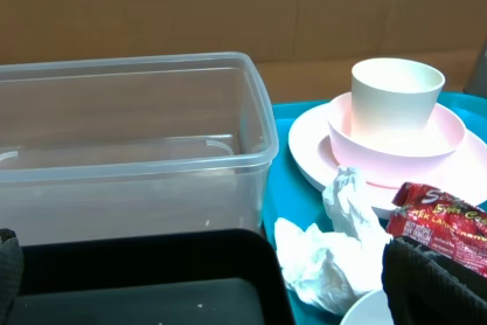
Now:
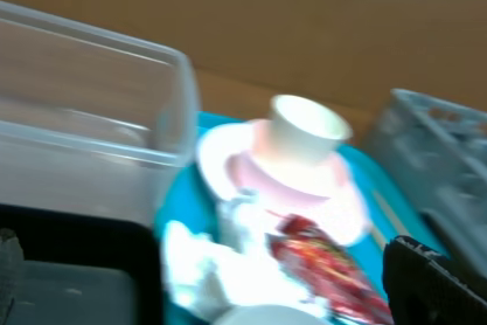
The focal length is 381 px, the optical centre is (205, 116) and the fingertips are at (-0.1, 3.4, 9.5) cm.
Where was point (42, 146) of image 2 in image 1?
[142, 178]
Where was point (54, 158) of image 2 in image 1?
[155, 186]
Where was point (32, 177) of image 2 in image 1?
[137, 207]
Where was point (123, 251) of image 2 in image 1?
[237, 259]
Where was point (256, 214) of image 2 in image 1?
[363, 192]
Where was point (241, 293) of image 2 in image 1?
[364, 280]
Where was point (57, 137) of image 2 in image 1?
[153, 166]
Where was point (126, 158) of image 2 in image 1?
[218, 169]
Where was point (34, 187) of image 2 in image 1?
[142, 216]
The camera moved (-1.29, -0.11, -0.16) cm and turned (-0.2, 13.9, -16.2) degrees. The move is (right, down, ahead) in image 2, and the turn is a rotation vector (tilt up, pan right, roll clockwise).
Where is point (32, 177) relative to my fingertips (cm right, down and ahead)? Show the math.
Match in image 1: (137, 207)
Lens distortion: small, but the shift is too small to rely on once the turn is undone
Depth by eye ≈ 24.0 cm
Right of the camera = (x - centre x) · depth / focal length = (32 - 205) · 24.0 / 381 = -10.9 cm
Down from the camera = (y - centre y) · depth / focal length = (177 - 116) · 24.0 / 381 = 3.8 cm
From the fingertips = (right, down, depth) - fingertips = (-10.9, 3.8, 24.0) - (-0.1, 3.4, 9.5) = (-10.8, 0.4, 14.5) cm
If I closed now, would that point be between the fingertips? no
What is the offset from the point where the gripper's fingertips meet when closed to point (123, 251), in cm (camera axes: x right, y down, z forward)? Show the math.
Match in image 1: (237, 259)
Lens distortion: small
Corrected for the turn = (237, 259) rotated by (0.2, -13.9, 16.2) degrees = (103, 251)
Parallax in x = 103 - 123 = -20 px
Pixels from centre = 103 - 205 = -102 px
Depth = (focal length · move right - pixels from centre · move ahead) / parallax = (381 · (-1.29) - (-102) · (-0.16)) / (-20) = (-491.49 - 16.32) / (-20) = -507.81 / (-20) = 25.4 cm
Right of the camera = (x - centre x) · depth / focal length = (123 - 205) · 25.4 / 381 = -5.5 cm
Down from the camera = (y - centre y) · depth / focal length = (251 - 116) · 25.4 / 381 = 9.0 cm
From the fingertips = (right, down, depth) - fingertips = (-5.5, 9.0, 25.4) - (-0.1, 3.4, 9.5) = (-5.4, 5.6, 15.9) cm
If I closed now, would that point be between the fingertips? no
